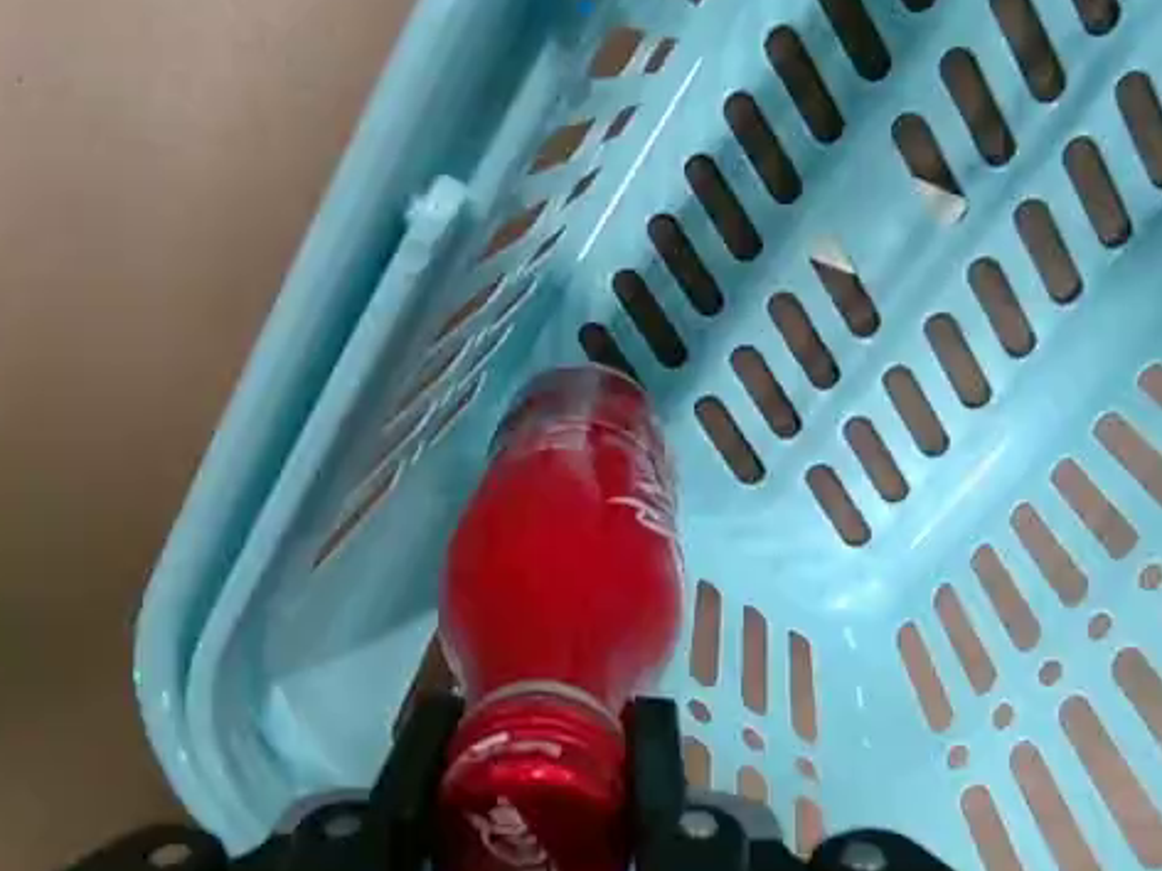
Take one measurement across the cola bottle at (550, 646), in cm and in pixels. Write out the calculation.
Real size ≈ 4.4 cm
Edge pixels: (441, 645), (672, 648)
Size in pixels = √((672 - 441)² + (648 - 645)²) = 231 px
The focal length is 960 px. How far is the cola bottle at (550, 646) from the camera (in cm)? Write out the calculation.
Distance from the camera = focal length × real size / size in pixels = 960 × 4.4 / 231 = 18.3 cm
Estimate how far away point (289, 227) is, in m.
0.324
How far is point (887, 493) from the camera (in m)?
0.338
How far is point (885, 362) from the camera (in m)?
0.319
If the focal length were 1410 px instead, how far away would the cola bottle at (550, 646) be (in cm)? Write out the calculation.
Distance from the camera = focal length × real size / size in pixels = 1410 × 4.4 / 231 = 26.9 cm
